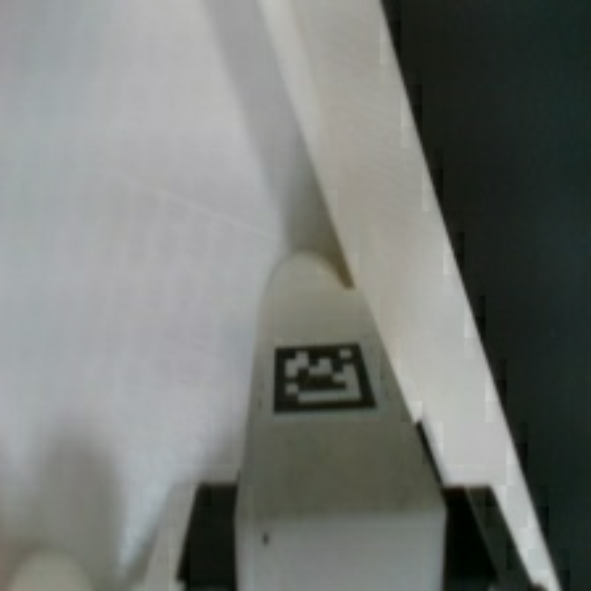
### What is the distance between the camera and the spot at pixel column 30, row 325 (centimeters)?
14.3

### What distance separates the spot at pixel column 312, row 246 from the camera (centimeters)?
14.6

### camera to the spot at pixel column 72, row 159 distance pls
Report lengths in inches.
5.4

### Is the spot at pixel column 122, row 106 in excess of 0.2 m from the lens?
No

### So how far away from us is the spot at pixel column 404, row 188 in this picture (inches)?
4.7

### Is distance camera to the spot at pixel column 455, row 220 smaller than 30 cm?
Yes

